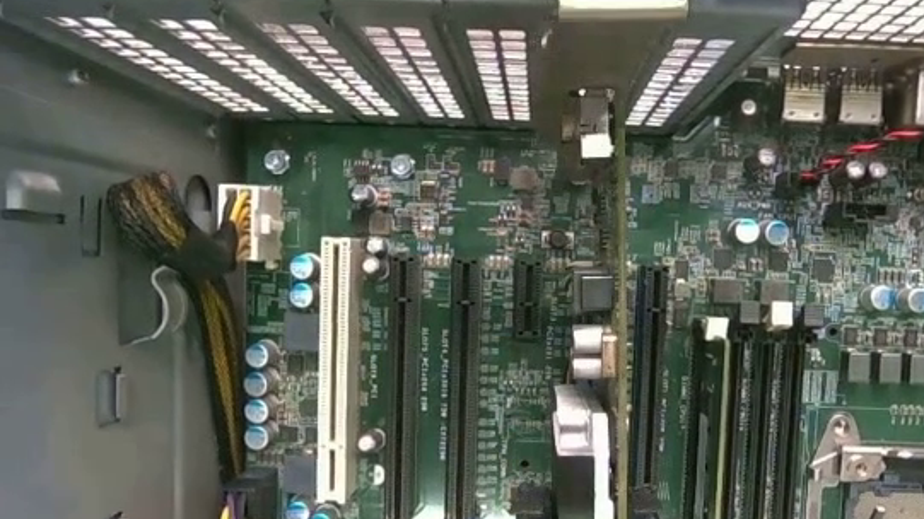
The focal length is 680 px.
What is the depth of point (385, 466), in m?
0.226
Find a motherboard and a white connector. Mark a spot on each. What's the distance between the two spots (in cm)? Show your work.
Motherboard: pixel (841, 337), depth ≈ 22.7 cm
White connector: pixel (344, 253), depth ≈ 21.1 cm
Offset in the image plane ≈ 16.6 cm
Depth offset = 22.7 − 21.1 = 1.6 cm
Straight-line distance = √(offset in the image plane² + depth offset²) = √(16.6² + 1.6²) = 16.7 cm
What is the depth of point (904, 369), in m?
0.225
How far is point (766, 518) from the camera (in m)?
0.230
